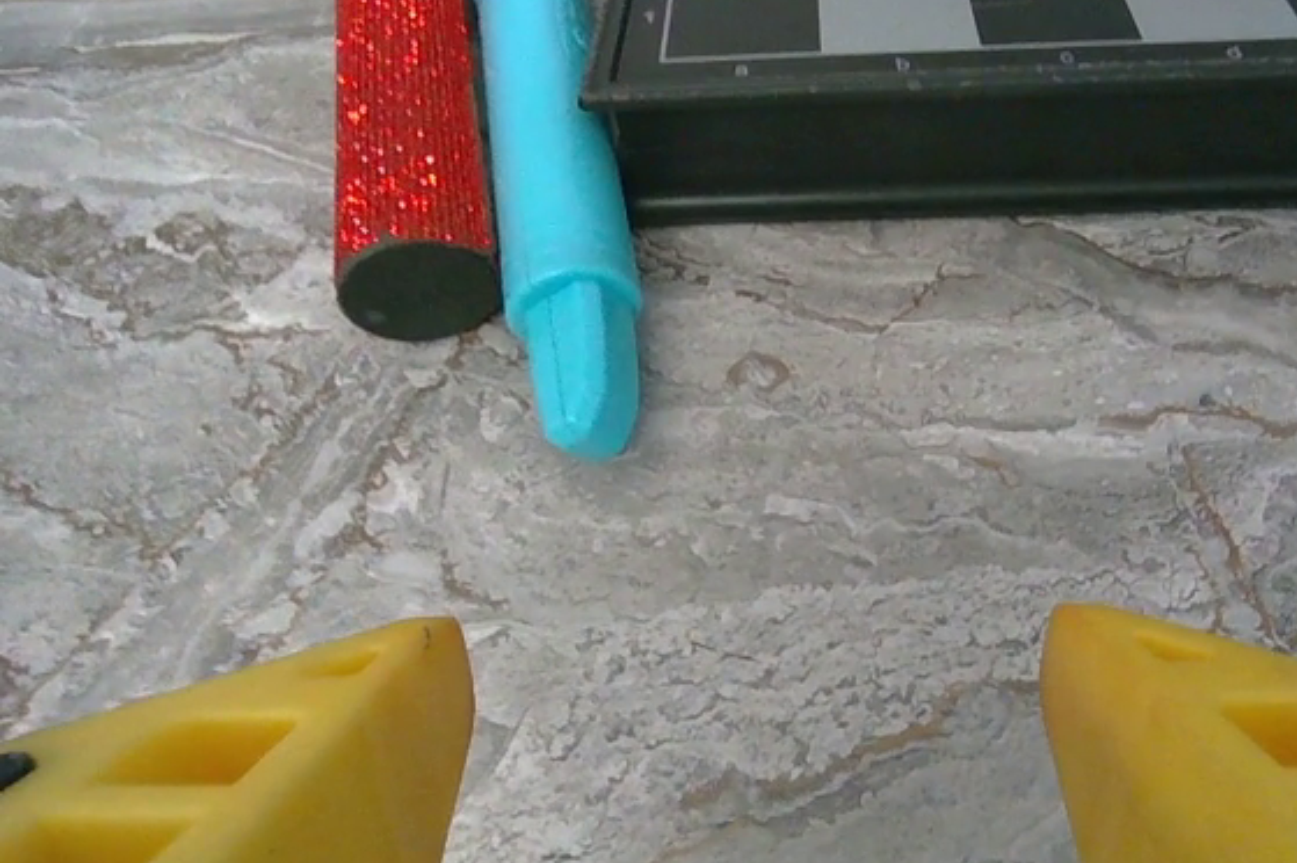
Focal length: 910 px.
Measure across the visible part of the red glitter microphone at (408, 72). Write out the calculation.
Physical size ≈ 3.6 cm
Endpoints: (338, 79), (474, 67)
Apparent size = sqrt((474 - 338)^2 + (79 - 67)^2) = 137 px
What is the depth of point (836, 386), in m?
0.21
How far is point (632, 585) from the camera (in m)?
0.19
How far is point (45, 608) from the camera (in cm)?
19.4
